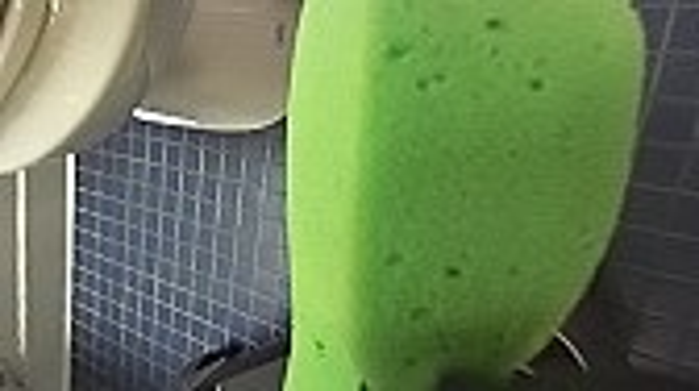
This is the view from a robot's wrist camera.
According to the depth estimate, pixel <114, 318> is 0.862 meters from the camera.
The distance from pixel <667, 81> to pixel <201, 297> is 0.779 meters.
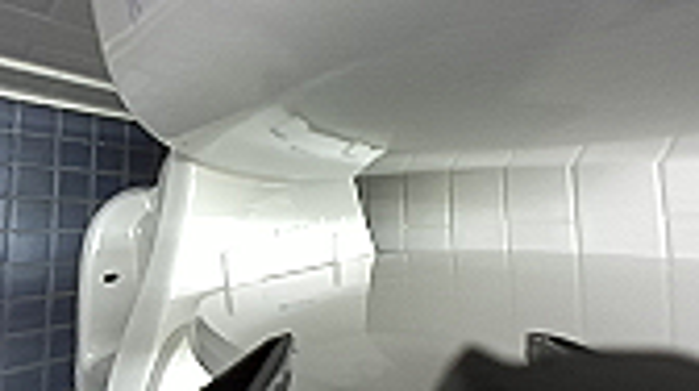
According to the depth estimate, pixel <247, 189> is 0.399 meters from the camera.
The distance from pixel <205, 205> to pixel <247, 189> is 0.051 meters.
